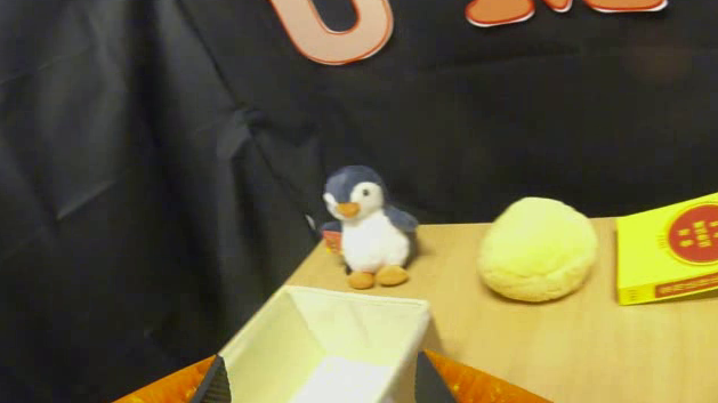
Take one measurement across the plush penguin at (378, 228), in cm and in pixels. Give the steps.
Physical span ≈ 16.6 cm
Endpoints: (323, 224), (416, 231)
Span in pixels = sqrt((416 - 323)^2 + (231 - 224)^2) = 93 px
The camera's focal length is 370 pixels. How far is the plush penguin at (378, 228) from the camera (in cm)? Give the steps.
Depth = focal length * physical span / span in pixels = 370 * 16.6 / 93 = 66.0 cm
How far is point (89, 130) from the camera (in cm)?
79.0
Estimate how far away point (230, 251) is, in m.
1.027
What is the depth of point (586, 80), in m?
0.470
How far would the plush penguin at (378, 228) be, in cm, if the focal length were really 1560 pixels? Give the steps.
Depth = focal length * physical span / span in pixels = 1560 * 16.6 / 93 = 278.5 cm
